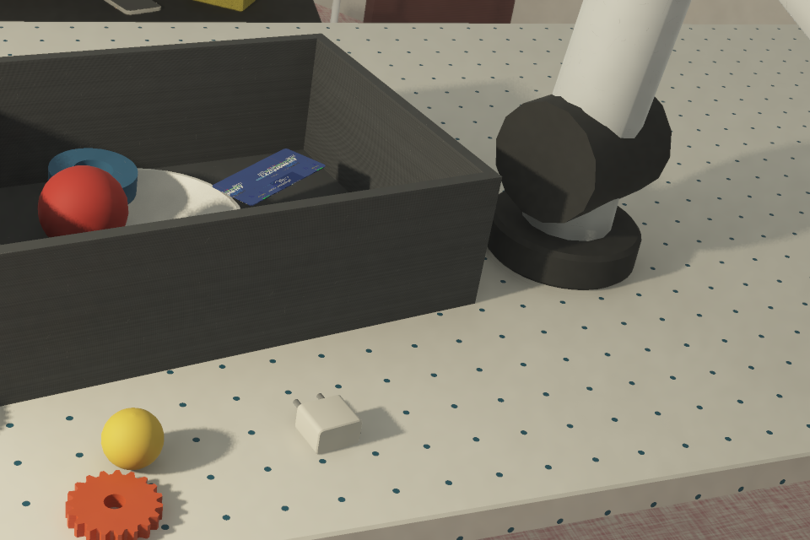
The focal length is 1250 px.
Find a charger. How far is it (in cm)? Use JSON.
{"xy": [327, 423], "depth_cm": 84.6}
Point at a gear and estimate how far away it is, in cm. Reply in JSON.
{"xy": [108, 494], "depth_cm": 77.1}
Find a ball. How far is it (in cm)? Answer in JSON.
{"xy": [132, 439], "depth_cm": 78.6}
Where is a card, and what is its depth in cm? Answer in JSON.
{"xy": [268, 176], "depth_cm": 107.7}
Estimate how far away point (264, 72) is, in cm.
116.8
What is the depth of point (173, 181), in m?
1.079
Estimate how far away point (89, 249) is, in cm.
81.6
